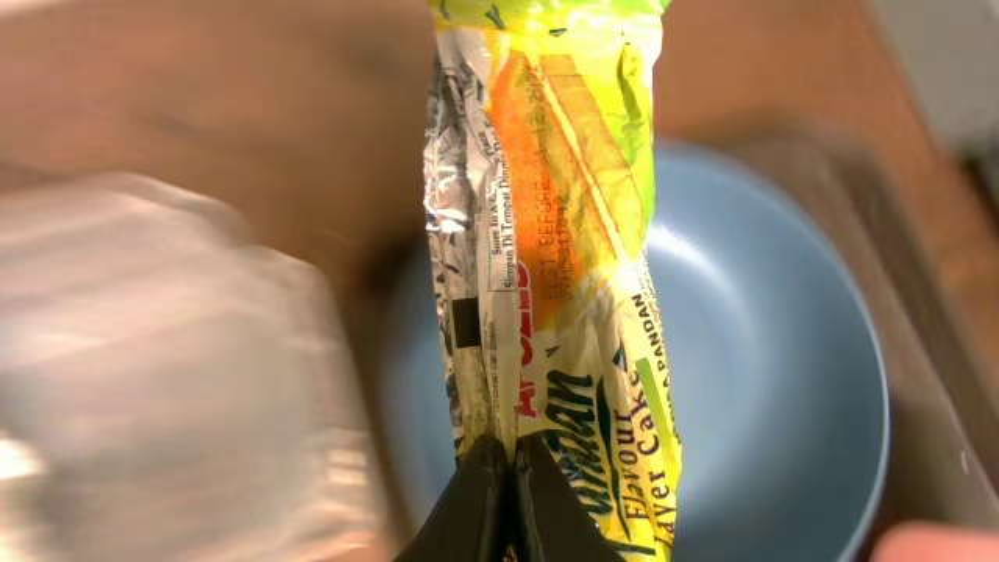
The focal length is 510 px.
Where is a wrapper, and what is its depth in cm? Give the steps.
Pixel: (539, 169)
Endpoints: (434, 284), (648, 276)
Apparent span = √((648 − 434)² + (284 − 276)²) = 214 px
Actual span ≈ 3.6 cm
Distance from the camera = focal length × actual span ÷ apparent span = 510 × 3.6 ÷ 214 = 8.6 cm
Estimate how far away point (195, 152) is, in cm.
26.8
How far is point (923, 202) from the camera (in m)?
0.293
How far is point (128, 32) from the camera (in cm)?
28.1
